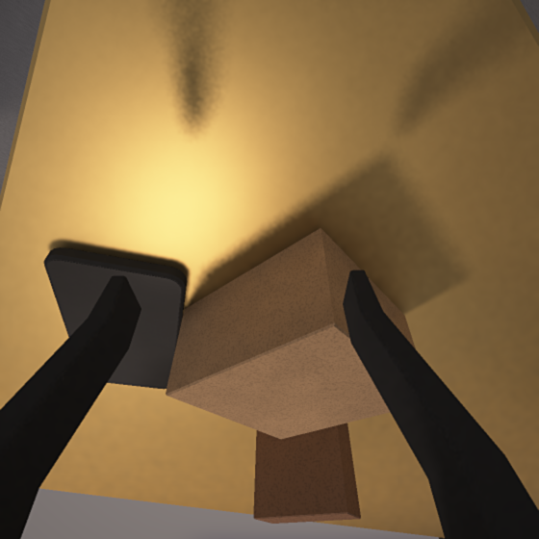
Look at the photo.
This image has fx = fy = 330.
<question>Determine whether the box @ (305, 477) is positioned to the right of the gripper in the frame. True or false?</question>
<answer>True</answer>
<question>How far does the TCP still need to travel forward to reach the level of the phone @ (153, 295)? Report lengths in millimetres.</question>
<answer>47 millimetres from the fingertips.</answer>
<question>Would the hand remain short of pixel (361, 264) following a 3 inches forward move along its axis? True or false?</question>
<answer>False</answer>
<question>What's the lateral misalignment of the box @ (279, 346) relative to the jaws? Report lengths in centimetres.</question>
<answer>That's 1.4 centimetres to the right.</answer>
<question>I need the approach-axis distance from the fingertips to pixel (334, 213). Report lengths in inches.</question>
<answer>2.0 inches in the pointing direction.</answer>
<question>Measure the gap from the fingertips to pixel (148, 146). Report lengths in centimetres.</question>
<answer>Approximately 6.8 centimetres.</answer>
